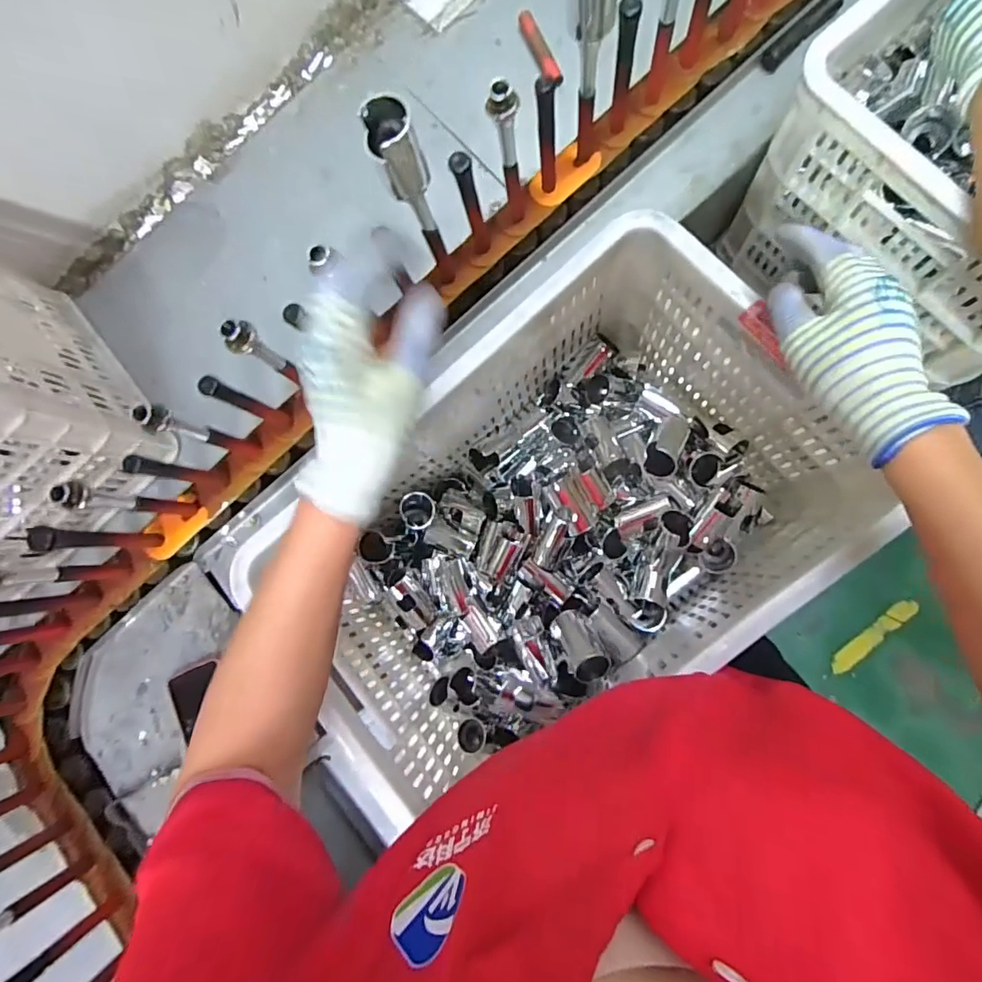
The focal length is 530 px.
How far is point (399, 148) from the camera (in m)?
0.40
